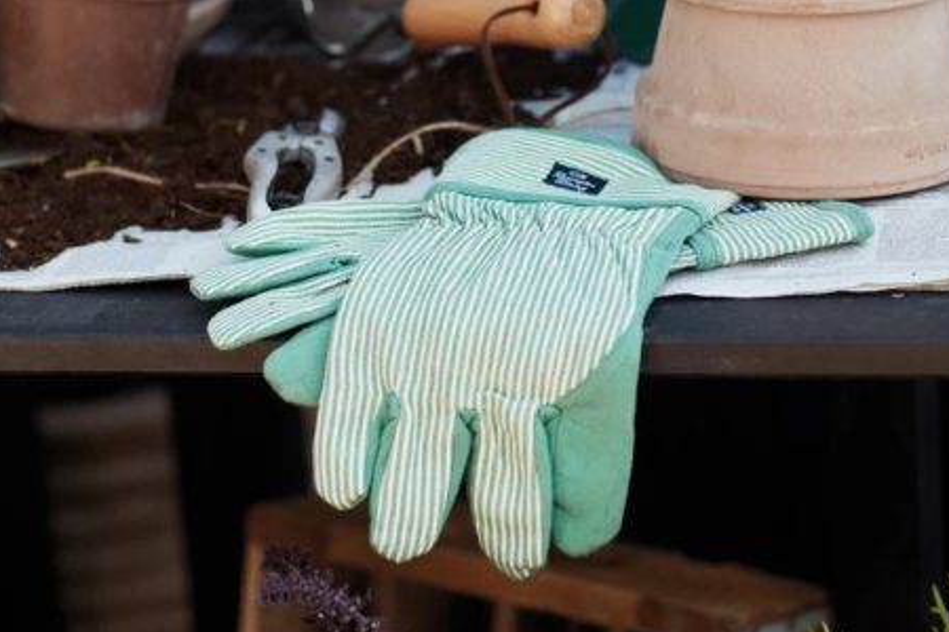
Q1. distance camera the terracotta pot with soil seen at [85, 26]
(Unit: metres) No need to be exact. Just the number.
A1. 1.8

Q2. Let me know the depth of the wooden crate. (Unit: metres) No need to be exact. Just the number.
A2. 1.9

